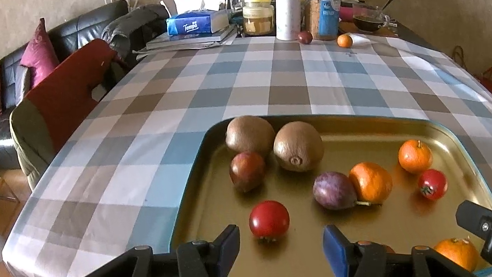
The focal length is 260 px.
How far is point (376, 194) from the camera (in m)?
0.230
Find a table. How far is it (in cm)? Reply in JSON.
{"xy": [244, 80], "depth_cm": 45.3}
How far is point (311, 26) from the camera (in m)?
0.617
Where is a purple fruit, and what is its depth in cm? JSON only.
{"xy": [334, 190], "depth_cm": 22.9}
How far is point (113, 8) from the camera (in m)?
1.276
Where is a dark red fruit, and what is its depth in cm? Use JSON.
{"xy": [247, 171], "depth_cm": 24.9}
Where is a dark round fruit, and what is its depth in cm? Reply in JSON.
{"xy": [306, 37], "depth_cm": 58.8}
